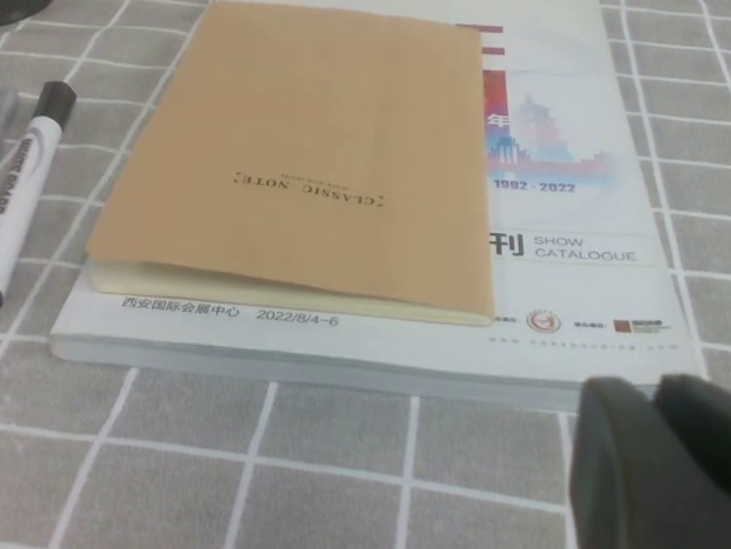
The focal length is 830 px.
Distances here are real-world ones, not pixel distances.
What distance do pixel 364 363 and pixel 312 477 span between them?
0.042 metres

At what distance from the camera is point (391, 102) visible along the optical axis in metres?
0.374

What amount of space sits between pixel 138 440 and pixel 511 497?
11.5 centimetres

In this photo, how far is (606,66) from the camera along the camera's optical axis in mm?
431

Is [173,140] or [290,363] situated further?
[173,140]

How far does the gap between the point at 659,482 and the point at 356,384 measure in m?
0.193

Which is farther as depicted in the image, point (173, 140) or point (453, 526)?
point (173, 140)

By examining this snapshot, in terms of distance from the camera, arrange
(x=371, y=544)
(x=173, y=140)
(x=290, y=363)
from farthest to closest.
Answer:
(x=173, y=140) → (x=290, y=363) → (x=371, y=544)

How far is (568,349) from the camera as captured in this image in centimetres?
28.1

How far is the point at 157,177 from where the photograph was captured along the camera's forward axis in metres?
0.317

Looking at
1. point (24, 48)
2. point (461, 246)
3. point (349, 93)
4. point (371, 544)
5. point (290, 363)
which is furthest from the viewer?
point (24, 48)

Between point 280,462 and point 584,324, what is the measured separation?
0.374 feet

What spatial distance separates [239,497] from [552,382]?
4.15 inches

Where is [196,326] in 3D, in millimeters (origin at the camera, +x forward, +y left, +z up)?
(279, 57, -18)

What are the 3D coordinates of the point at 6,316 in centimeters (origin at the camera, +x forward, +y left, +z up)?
(29.5, 12.9, -1.5)

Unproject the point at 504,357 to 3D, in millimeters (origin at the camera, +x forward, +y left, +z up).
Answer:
(276, -45, -27)

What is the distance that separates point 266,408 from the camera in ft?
0.882

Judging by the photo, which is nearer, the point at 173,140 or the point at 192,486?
the point at 192,486

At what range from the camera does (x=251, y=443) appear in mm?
259

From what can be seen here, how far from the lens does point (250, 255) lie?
11.36 inches

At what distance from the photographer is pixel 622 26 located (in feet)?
1.613

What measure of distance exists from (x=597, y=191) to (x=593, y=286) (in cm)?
6.1

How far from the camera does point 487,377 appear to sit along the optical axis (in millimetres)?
271
